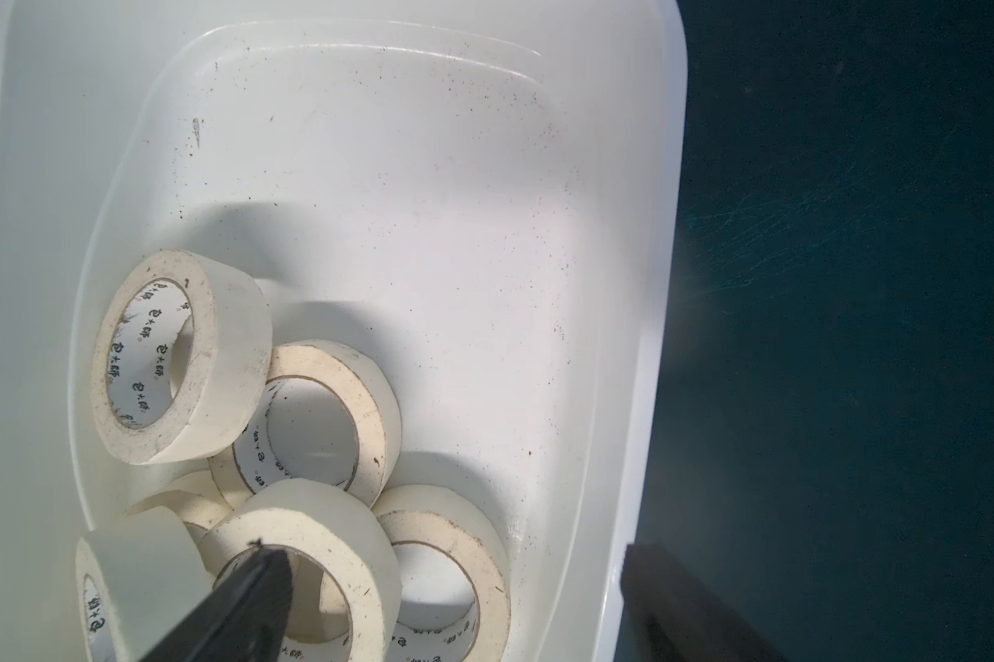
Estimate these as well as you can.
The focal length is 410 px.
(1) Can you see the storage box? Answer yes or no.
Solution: Yes
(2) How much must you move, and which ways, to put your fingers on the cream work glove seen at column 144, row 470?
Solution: Not in view
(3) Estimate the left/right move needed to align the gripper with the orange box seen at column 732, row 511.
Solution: No orange box in view
